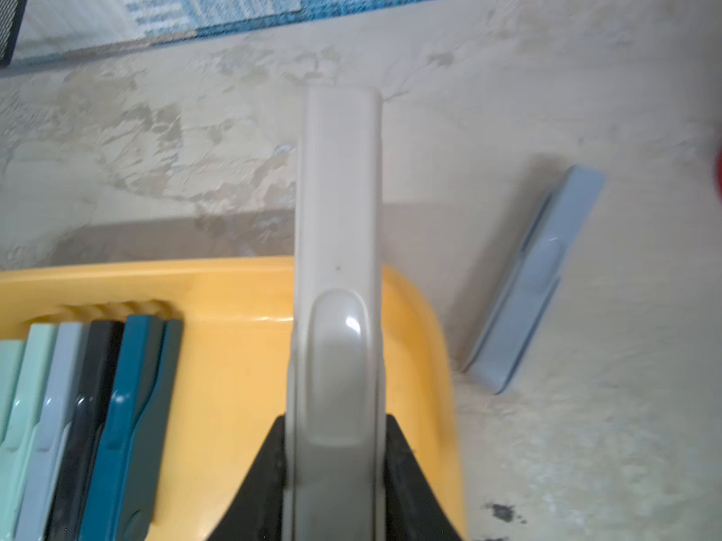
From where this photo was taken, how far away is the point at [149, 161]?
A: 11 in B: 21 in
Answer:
A
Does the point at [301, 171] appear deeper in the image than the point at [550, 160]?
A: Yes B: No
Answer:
B
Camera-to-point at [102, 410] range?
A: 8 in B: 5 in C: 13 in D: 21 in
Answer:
A
